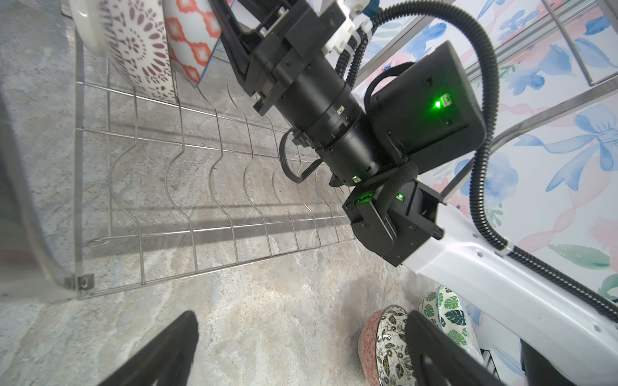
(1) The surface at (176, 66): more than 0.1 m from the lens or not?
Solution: yes
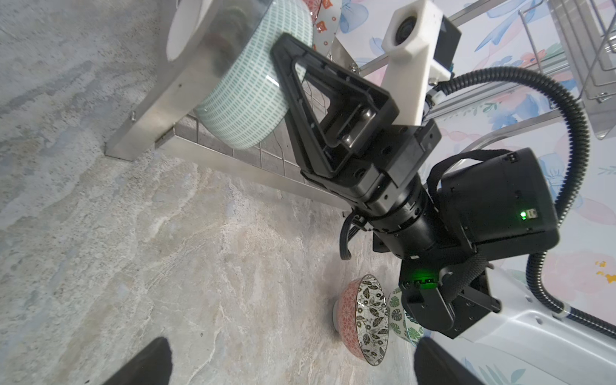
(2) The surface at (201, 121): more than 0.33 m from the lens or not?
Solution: no
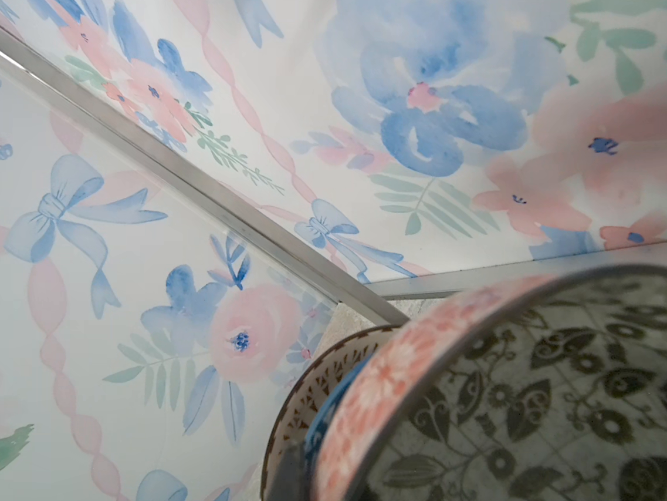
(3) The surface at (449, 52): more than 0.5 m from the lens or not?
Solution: no
